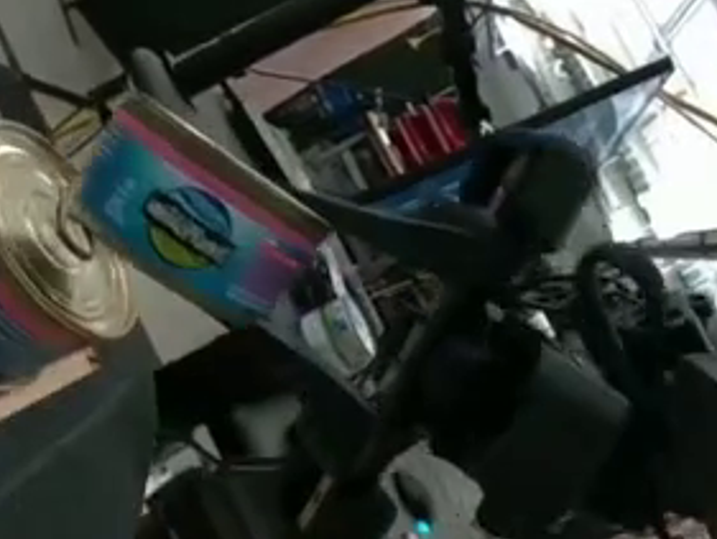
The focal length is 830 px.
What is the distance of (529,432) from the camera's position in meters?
0.26

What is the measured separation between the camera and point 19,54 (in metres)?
3.11

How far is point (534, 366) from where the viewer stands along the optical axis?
0.28 meters

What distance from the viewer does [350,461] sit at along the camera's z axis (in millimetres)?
304

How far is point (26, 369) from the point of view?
28.2cm

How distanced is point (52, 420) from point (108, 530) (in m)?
0.01

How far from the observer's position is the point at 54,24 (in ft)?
11.74

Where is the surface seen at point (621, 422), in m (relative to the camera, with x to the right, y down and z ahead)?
(0.085, 0.049, 0.269)

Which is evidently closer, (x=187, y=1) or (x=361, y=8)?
(x=361, y=8)

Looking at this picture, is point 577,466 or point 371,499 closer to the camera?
point 577,466

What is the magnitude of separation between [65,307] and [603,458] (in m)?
0.18

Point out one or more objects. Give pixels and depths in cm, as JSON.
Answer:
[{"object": "held tin", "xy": [197, 223], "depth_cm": 26.0}]

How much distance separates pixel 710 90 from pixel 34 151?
4.37m

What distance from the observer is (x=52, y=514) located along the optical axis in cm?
7.6

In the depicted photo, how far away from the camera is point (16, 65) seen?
3049 mm

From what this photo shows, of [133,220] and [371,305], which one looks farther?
[371,305]

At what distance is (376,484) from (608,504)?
0.09m

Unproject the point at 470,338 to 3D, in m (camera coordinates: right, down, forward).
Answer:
(0.041, 0.025, 0.306)
